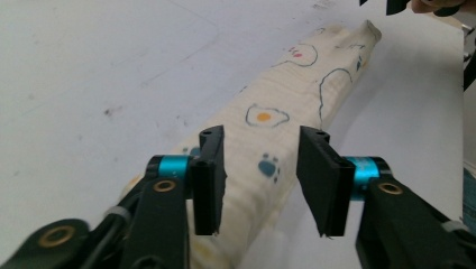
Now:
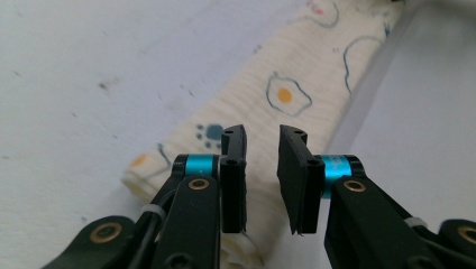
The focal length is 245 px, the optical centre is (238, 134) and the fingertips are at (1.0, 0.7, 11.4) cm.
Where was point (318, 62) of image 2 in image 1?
[296, 93]
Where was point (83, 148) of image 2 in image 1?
[86, 169]
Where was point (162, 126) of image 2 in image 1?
[158, 152]
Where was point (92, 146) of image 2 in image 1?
[94, 167]
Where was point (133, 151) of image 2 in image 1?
[131, 174]
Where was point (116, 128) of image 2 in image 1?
[117, 151]
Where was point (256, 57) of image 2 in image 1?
[240, 95]
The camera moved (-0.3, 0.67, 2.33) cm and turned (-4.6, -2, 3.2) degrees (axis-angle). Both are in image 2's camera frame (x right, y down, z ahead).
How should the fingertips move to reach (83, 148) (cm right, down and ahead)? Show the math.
In image 1: (86, 169)
Lens distortion: small
Without the rotation = (86, 169) rotated by (4.6, 2, -3.2) degrees = (101, 157)
Shift in x = 101 - 83 = 18 px
Pixels from centre = 101 - 238 = -137 px
Depth = (focal length * move right - pixels from centre * move ahead) / shift = (245 * (-0.3) - (-137) * 2.33) / 18 = (-73.5 - (-319.21)) / 18 = 245.71 / 18 = 13.7 cm
Right of the camera = (x - centre x) * depth / focal length = (83 - 238) * 13.7 / 245 = -8.7 cm
Down from the camera = (y - centre y) * depth / focal length = (148 - 134) * 13.7 / 245 = 0.8 cm
Offset = (right, down, depth) - fingertips = (-8.7, 0.8, 13.7) - (1.0, 0.7, 11.4) = (-9.7, 0.1, 2.3) cm
Would the fingertips close on that exact spot? no
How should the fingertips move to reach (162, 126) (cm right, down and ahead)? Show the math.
In image 1: (158, 152)
Lens distortion: small
Without the rotation = (158, 152) rotated by (4.6, 2, -3.2) degrees = (168, 136)
Shift in y = 136 - 126 = 10 px
Pixels from centre = 136 - 134 = 2 px
Depth = (focal length * move down - pixels from centre * move ahead) / shift = (245 * 0.67 - 2 * 2.33) / 10 = (164.15 - 4.66) / 10 = 159.49 / 10 = 15.9 cm
Right of the camera = (x - centre x) * depth / focal length = (162 - 238) * 15.9 / 245 = -4.9 cm
Down from the camera = (y - centre y) * depth / focal length = (126 - 134) * 15.9 / 245 = -0.5 cm
Offset = (right, down, depth) - fingertips = (-4.9, -0.5, 15.9) - (1.0, 0.7, 11.4) = (-5.9, -1.2, 4.5) cm
Would the fingertips close on that exact spot? no
